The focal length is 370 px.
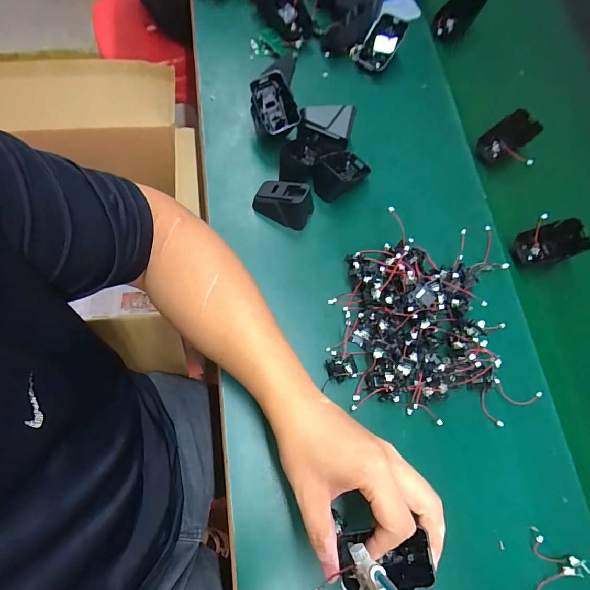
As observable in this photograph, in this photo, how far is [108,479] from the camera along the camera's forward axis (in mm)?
327

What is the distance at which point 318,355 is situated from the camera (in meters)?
0.40

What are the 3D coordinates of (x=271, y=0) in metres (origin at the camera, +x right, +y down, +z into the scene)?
(-0.039, -0.405, 0.582)

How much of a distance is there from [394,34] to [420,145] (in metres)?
0.15

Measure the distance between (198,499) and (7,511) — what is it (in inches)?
10.71

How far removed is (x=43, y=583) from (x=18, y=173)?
0.30 m

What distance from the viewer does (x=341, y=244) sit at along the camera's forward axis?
18.07 inches

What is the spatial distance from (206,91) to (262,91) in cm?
8.8

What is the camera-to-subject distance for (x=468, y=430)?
38.2 cm

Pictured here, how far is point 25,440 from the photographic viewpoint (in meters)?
0.26

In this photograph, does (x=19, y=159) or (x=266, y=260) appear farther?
(x=266, y=260)

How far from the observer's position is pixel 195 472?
18.71 inches

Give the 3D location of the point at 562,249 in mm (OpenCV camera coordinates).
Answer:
(301, -45, 469)

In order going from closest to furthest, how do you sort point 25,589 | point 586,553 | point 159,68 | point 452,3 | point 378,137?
point 25,589 → point 586,553 → point 378,137 → point 452,3 → point 159,68

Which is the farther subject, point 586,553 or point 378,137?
point 378,137

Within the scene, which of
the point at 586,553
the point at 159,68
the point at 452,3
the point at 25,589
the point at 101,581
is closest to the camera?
the point at 25,589

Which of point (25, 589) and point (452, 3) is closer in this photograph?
point (25, 589)

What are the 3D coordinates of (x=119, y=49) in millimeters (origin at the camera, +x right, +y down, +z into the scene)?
(-393, -530, 859)

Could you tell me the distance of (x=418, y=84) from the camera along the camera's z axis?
0.57m

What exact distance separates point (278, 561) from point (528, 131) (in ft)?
1.90

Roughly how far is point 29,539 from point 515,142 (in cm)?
67.3

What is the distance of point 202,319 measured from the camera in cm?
33.5

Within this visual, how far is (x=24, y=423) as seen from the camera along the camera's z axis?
257 millimetres
